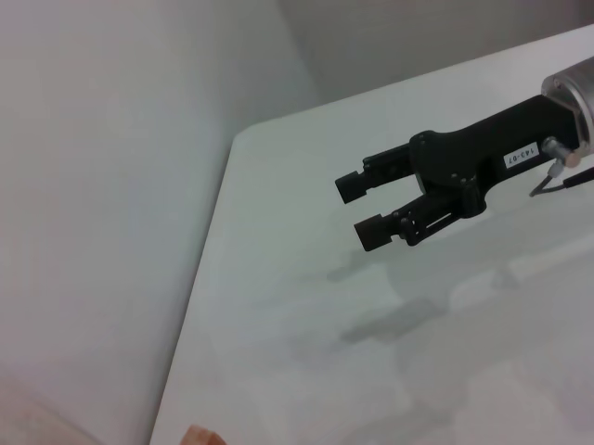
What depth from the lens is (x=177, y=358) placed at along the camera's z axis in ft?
1.566

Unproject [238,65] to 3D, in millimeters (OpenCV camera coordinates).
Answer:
(-70, -218, 771)

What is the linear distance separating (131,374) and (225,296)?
0.103 m

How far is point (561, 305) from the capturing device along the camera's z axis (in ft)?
1.305

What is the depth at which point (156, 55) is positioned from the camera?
0.572 metres

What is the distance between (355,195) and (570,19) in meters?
0.660

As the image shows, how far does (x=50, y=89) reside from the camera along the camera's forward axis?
1.371ft

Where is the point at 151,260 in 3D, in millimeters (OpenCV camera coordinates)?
(-125, 33, 511)

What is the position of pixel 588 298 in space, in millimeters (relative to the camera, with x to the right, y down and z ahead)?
(206, 51, 395)

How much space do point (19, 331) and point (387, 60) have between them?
73.8 centimetres

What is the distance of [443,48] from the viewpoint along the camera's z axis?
911 mm

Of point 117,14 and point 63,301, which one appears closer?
point 63,301

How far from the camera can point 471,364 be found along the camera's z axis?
0.387 metres

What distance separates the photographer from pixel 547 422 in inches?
13.58

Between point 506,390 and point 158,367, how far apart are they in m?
0.281

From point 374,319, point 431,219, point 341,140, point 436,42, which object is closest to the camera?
point 431,219

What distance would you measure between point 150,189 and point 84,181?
0.303ft

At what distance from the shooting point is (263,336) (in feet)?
1.518

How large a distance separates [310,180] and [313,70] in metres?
0.498

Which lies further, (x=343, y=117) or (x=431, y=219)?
(x=343, y=117)

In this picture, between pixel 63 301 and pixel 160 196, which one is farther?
pixel 160 196

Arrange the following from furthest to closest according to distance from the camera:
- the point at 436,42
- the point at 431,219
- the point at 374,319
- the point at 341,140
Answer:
the point at 436,42, the point at 341,140, the point at 374,319, the point at 431,219

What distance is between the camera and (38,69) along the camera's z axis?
40.9cm
